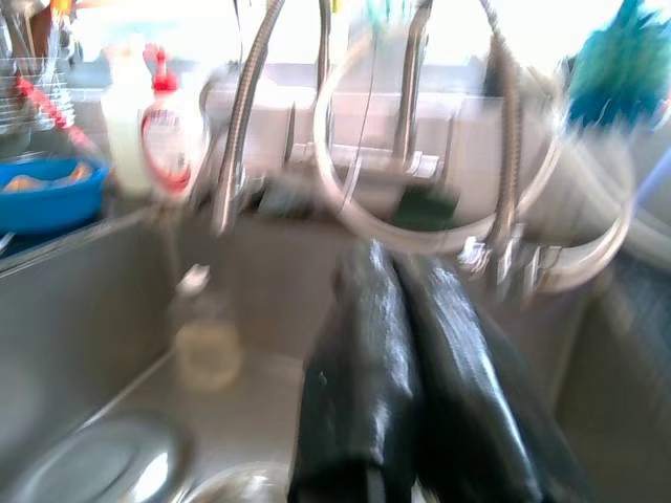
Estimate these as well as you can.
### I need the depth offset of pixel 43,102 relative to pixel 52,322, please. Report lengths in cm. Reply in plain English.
Something like 14.0 cm.

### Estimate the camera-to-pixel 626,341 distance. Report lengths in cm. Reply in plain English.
31.3 cm from the camera.

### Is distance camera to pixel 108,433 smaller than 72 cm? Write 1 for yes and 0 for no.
1

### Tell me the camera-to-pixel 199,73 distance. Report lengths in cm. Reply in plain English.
The camera is 53.7 cm from pixel 199,73.

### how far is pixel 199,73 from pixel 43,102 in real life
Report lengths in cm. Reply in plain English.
About 24.1 cm, straight-line.

